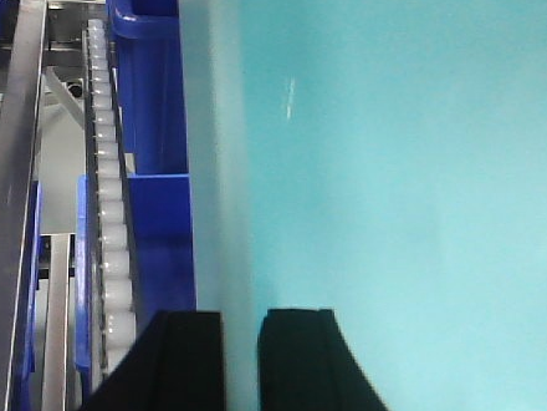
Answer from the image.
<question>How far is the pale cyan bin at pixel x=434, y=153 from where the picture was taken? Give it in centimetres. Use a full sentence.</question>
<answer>The camera is separated from the pale cyan bin at pixel x=434, y=153 by 21.4 centimetres.</answer>
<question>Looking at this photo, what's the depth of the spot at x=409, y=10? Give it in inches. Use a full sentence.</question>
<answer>The spot at x=409, y=10 lies at roughly 8.7 inches from the camera.</answer>
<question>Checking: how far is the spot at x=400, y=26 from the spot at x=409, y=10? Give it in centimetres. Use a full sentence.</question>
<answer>The actual distance between the spot at x=400, y=26 and the spot at x=409, y=10 is close to 0.9 centimetres.</answer>
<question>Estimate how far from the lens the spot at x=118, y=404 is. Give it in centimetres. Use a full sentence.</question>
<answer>The camera sees the spot at x=118, y=404 at a depth of 8.3 centimetres.</answer>
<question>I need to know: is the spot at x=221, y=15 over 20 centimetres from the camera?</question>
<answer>Nope</answer>
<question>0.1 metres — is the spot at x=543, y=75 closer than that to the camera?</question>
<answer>Nope</answer>
